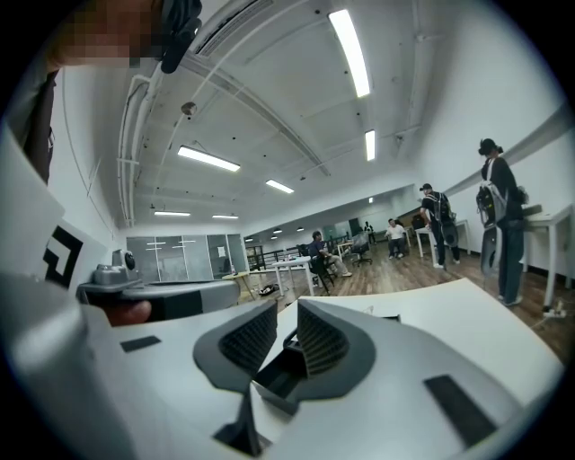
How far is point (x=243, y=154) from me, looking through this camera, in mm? 2824 millimeters
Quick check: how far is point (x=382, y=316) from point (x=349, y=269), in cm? 376.0 centimeters
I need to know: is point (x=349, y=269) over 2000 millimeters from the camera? Yep
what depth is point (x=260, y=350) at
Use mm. 74 millimeters
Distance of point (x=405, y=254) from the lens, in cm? 323.1 centimeters
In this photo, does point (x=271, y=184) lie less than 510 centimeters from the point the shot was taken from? Yep
